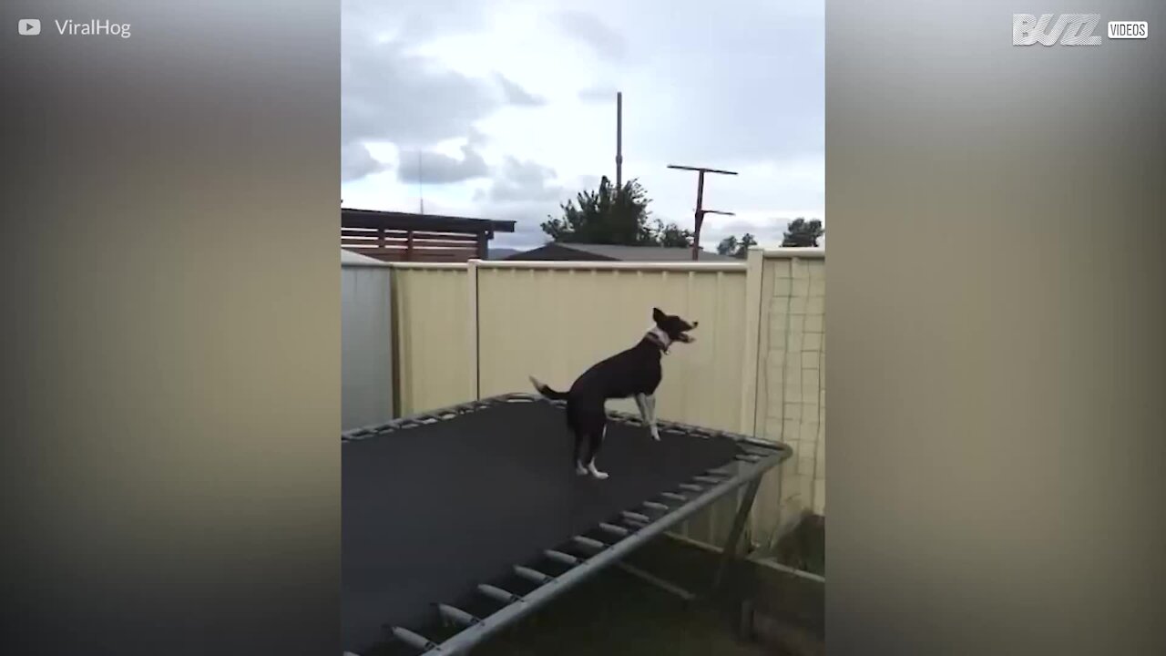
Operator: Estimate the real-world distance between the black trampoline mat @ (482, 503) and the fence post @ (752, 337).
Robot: 5.7ft
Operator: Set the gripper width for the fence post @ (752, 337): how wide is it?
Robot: 0.3ft
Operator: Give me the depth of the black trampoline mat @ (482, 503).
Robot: 13.9ft
